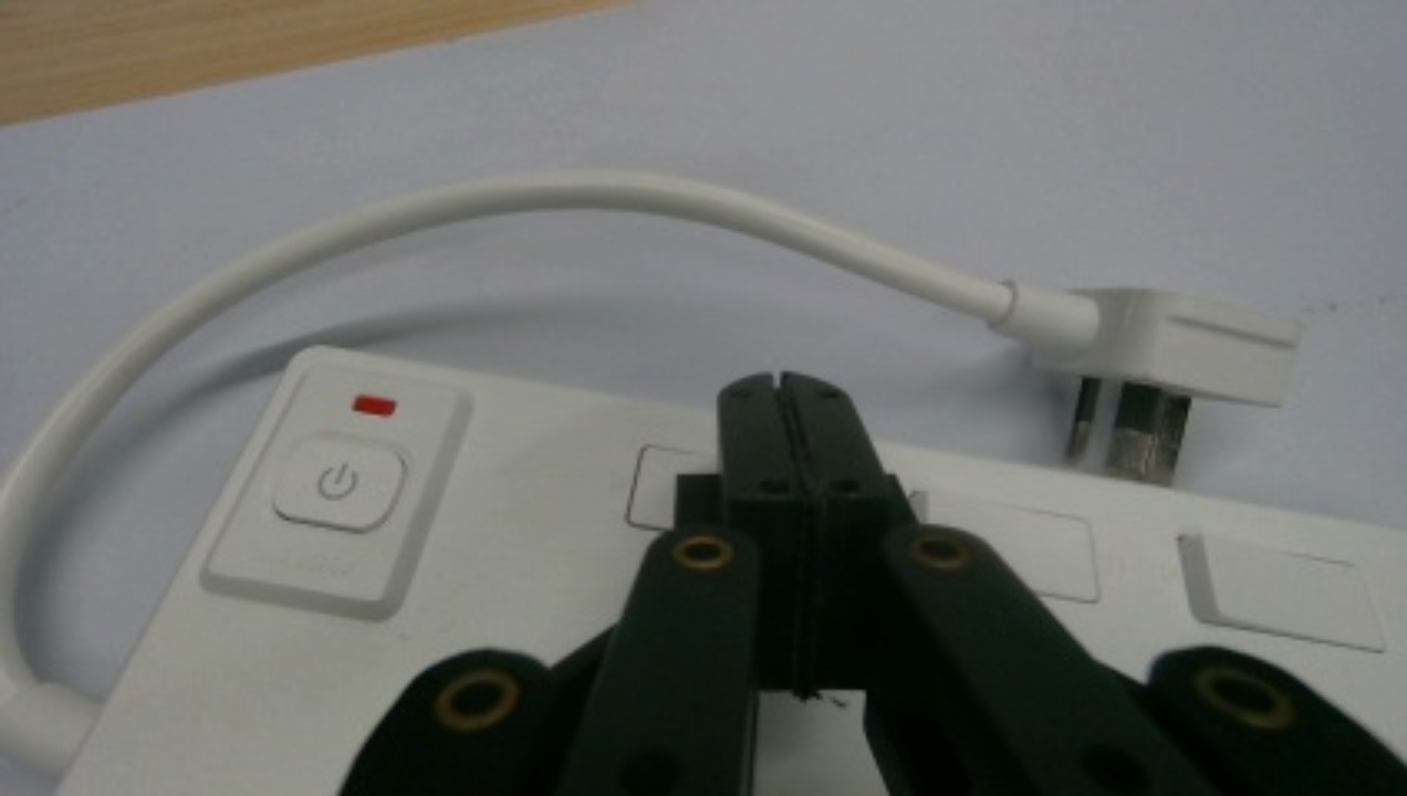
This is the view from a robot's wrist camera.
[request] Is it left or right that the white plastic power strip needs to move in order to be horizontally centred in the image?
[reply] right
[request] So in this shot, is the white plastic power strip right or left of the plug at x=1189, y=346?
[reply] left
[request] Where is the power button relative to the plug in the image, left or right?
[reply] left
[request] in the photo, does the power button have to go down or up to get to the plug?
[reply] up
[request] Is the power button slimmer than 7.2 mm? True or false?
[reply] False.
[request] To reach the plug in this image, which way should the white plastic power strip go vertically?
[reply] up
